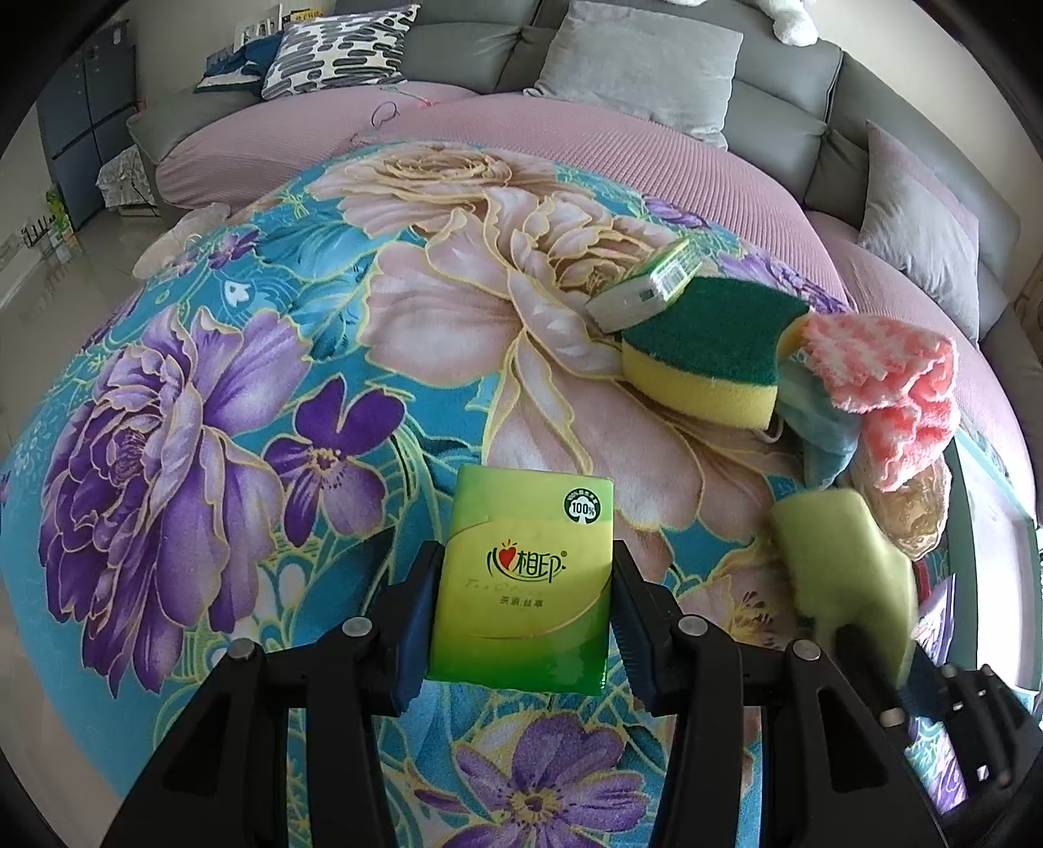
1. Counting pixel rows from the top of the image, which of the small packet at column 645, row 286 or the green tissue pack has the lower row index?
The small packet.
2. With two side-by-side cameras at this spot, which would have the smaller pixel offset between views: the small packet at column 645, row 286 or the green tissue pack?
The small packet.
3. Adding atmospheric haze in post, where far objects fade toward gray, which of the small packet at column 645, row 286 or the green tissue pack would keep more of its original color?
The green tissue pack.
